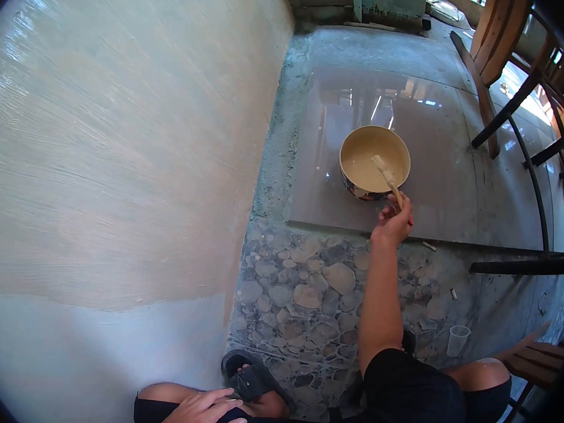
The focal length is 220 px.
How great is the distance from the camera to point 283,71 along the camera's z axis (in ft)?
2.414

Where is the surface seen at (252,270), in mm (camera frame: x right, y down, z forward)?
(-85, 173, 614)

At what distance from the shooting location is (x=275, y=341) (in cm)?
55.7

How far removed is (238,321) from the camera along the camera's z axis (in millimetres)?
589

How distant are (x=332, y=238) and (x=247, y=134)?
14.45 inches

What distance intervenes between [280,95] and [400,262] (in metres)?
0.685

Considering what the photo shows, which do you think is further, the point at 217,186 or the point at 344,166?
the point at 344,166

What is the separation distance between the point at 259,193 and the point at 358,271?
0.368m

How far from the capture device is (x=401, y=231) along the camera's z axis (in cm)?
39.3

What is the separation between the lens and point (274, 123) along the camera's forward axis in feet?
2.276

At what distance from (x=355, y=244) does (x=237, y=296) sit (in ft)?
1.222

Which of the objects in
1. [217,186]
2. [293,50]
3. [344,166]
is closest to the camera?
[217,186]

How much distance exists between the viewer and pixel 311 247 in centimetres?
59.1

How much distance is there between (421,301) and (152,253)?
0.666 metres

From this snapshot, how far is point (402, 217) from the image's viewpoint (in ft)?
1.295

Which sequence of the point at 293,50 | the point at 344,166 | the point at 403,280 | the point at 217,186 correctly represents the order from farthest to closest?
the point at 293,50 → the point at 344,166 → the point at 403,280 → the point at 217,186

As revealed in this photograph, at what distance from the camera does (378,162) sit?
0.441m

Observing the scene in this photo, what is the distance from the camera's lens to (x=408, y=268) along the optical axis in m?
0.517

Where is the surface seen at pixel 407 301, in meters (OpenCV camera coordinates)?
(0.358, 0.255, 0.501)

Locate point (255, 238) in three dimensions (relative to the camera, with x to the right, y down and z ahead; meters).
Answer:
(-0.077, 0.080, 0.626)

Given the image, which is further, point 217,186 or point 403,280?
point 403,280

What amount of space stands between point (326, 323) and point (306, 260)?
0.194 meters

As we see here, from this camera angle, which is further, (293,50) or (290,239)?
(293,50)
